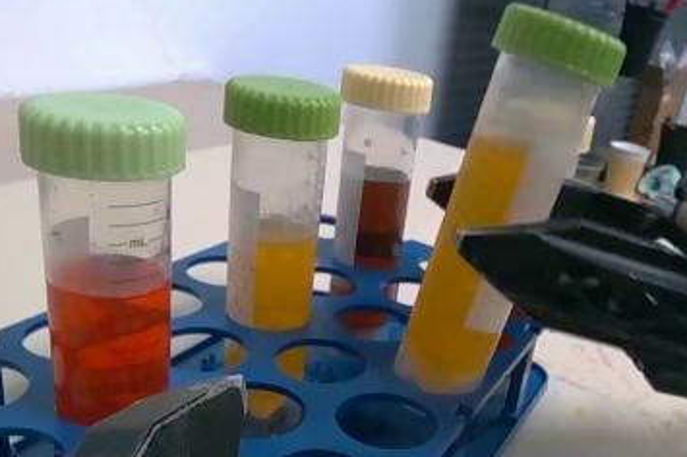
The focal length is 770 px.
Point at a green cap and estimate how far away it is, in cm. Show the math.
Pixel: (101, 138)
Edges: (20, 137), (184, 137)
Apparent size = 184 − 20 = 164 px
True size ≈ 3.3 cm
Distance = focal length × true size ÷ apparent size = 770 × 3.3 ÷ 164 = 15.5 cm
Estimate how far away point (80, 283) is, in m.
0.173
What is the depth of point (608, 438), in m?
0.305
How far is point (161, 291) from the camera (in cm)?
18.7
